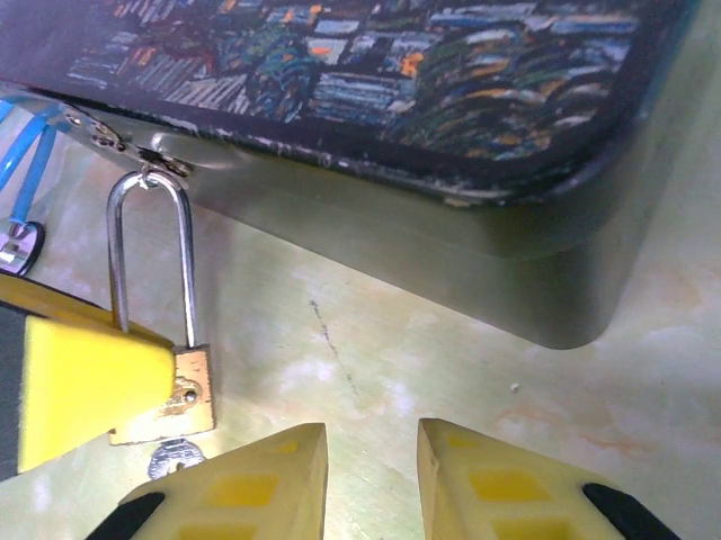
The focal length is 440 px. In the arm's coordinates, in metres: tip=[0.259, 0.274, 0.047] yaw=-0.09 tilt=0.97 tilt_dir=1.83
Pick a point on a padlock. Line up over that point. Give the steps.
Padlock: at (186, 413)
Spot straight below the gripper: (429, 451)
Gap right in the picture ≈ -0.063 m
Gap up in the picture ≈ 0.011 m
Picture right, in the arm's axes = (cos(yaw), sin(yaw)) = (cos(-0.09), sin(-0.09)) = (0.996, -0.090)
Picture up, in the arm's axes = (-sin(yaw), cos(yaw)) = (0.090, 0.996)
Move = gap right * picture right + gap up * picture up = -0.063 * (0.996, -0.090) + 0.011 * (0.090, 0.996) = (-0.062, 0.017) m
New position = tip + move = (0.259, 0.274) + (-0.062, 0.017) = (0.197, 0.291) m
Length of the move = sqrt((-0.062)^2 + 0.017^2) = 0.064 m
Lined up before the move (within 0.02 m)? 0.064 >= 0.02, so no
